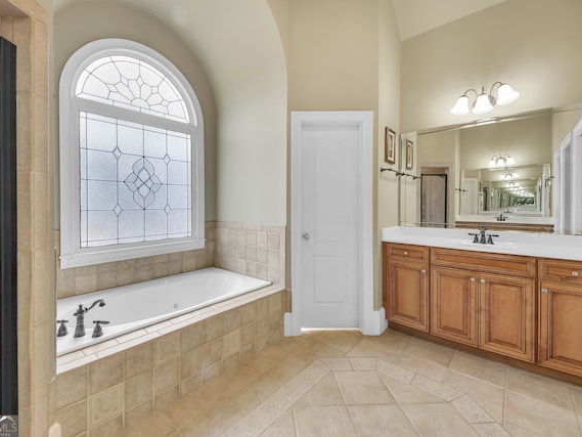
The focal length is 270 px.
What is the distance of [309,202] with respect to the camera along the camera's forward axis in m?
2.53

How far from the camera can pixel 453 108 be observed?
2582mm

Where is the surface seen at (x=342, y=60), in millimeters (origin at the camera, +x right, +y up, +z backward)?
(443, 1393, -2421)

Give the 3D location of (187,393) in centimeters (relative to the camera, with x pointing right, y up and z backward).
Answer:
(-64, -107, -164)

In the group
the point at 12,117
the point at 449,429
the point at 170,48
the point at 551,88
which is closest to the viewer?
the point at 12,117

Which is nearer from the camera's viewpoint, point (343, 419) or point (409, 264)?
point (343, 419)

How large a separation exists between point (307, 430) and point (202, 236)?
81.2 inches

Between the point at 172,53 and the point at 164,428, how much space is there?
9.93 ft

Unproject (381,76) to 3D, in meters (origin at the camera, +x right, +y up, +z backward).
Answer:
(0.79, 1.27, -2.45)

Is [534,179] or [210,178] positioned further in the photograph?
[210,178]

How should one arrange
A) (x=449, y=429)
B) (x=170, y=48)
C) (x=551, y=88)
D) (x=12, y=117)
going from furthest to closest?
1. (x=170, y=48)
2. (x=551, y=88)
3. (x=449, y=429)
4. (x=12, y=117)

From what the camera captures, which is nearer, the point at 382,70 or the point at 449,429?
the point at 449,429

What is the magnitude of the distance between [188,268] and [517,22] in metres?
3.68

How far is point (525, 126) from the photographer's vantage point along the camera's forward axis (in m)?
2.30

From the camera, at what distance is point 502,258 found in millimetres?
2022

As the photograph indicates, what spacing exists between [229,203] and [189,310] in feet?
4.53

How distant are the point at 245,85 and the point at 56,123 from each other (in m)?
1.60

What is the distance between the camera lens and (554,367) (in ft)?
6.09

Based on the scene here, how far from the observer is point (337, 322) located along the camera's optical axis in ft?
8.51

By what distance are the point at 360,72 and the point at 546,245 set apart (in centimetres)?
203

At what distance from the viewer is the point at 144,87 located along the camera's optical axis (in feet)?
8.16

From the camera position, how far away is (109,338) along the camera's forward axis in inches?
55.5

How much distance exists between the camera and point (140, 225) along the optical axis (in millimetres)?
2498
